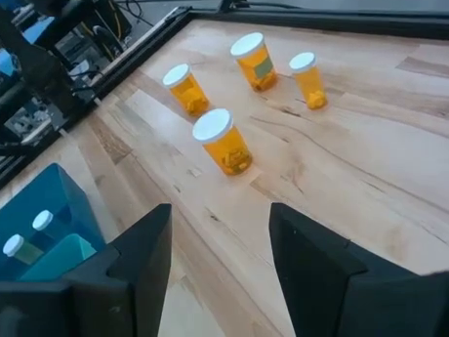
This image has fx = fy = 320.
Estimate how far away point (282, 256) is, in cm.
9.3
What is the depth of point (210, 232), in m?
0.33
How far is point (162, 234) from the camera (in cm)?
8.4
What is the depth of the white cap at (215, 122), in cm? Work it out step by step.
Physical size ≈ 4.4 cm
Edges: (198, 140), (228, 110)
Size in pixels = √((228 − 198)² + (140 − 110)²) = 42 px
Depth = focal length × physical size / size in pixels = 320 × 4.4 / 42 = 33.5 cm
